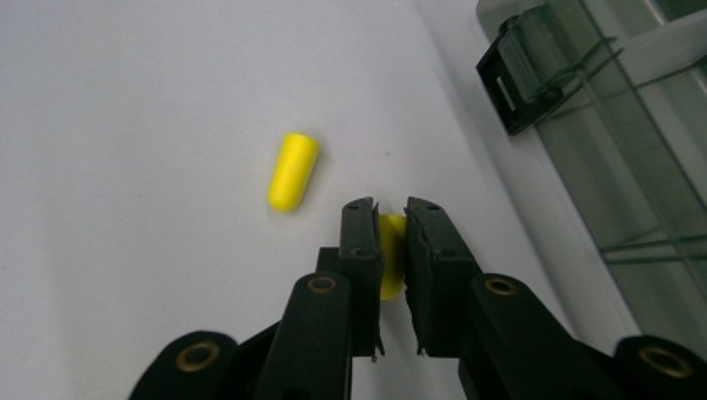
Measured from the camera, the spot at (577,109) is 97mm away.
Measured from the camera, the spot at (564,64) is 91mm away.
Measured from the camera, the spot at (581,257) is 114mm away.
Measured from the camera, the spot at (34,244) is 121mm away.
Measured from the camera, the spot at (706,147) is 120mm away.
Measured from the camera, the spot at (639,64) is 101mm away.
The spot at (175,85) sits 132mm from the camera.
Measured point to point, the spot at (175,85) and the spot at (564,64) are 126mm apart.
